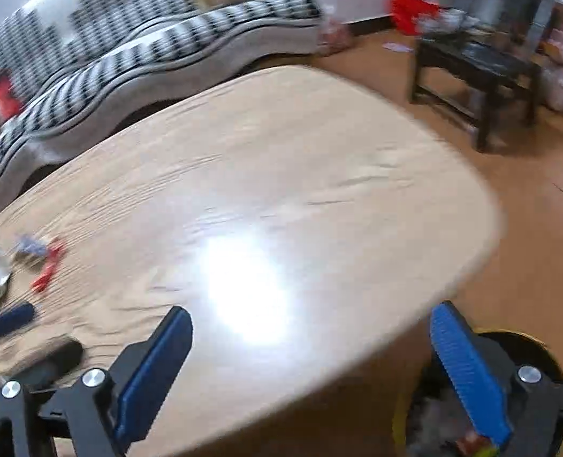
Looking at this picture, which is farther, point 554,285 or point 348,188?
point 554,285

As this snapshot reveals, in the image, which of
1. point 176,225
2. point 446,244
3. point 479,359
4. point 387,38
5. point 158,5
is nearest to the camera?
point 479,359

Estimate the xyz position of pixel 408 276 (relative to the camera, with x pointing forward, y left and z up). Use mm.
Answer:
(239, -97, -37)

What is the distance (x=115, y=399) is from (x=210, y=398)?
0.535 ft

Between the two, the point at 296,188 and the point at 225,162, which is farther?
the point at 225,162

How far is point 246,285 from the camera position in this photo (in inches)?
10.51

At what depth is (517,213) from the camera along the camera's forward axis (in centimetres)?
74.1

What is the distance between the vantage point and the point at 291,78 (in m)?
0.512

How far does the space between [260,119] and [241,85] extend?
5.72 inches

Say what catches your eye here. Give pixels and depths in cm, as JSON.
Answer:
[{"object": "yellow-rimmed bin", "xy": [435, 443], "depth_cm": 43.4}]

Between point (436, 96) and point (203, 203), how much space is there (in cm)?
108.0

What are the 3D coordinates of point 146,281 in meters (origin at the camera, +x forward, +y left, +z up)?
(0.294, 0.130, -0.051)

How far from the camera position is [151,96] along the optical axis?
889 mm

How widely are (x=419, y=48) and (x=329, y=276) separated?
1150 millimetres

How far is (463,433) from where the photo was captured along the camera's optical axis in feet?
1.379

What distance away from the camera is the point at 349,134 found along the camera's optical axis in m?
0.371

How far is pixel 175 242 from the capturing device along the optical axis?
31.9 cm

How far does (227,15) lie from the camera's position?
2.914 feet
